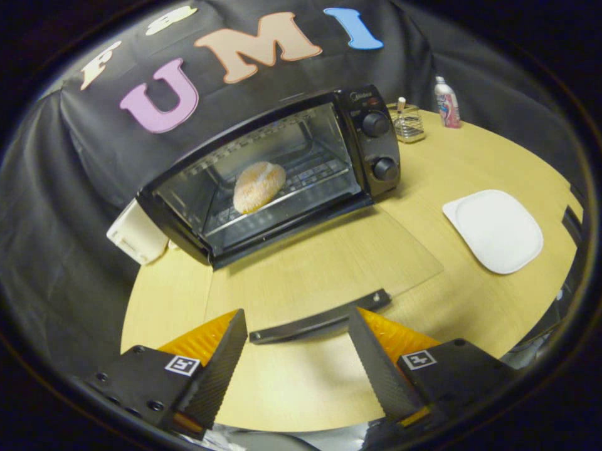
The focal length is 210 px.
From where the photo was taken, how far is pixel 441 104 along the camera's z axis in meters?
0.390

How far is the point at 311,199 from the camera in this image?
300mm

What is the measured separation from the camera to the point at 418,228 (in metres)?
0.243

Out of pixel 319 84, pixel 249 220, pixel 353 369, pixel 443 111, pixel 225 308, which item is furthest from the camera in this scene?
pixel 319 84

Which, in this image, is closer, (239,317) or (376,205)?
(239,317)

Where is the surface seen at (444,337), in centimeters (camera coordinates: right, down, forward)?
(14.3, 12.5, 13.4)

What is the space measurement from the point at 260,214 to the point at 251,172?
7.2 cm

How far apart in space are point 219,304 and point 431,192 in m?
0.383

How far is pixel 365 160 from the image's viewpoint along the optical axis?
24.2cm

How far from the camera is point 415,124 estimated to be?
0.378 metres

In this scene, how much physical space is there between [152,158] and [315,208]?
2.258 ft

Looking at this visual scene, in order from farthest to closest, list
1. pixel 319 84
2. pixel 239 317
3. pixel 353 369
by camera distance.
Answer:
pixel 319 84 → pixel 353 369 → pixel 239 317

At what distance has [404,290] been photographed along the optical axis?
0.629 feet

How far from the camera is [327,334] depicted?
185mm

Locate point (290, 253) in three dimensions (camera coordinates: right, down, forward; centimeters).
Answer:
(-1.6, 4.5, 28.9)

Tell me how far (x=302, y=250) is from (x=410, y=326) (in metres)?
0.181

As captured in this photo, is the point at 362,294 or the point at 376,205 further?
the point at 376,205

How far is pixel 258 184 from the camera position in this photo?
0.839 feet

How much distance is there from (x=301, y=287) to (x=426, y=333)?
15.9 cm

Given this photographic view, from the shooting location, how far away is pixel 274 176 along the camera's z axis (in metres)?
0.267

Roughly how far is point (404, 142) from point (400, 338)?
1.656 feet

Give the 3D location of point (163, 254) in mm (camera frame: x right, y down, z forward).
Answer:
(-362, 84, 449)

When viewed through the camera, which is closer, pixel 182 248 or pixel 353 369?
pixel 353 369
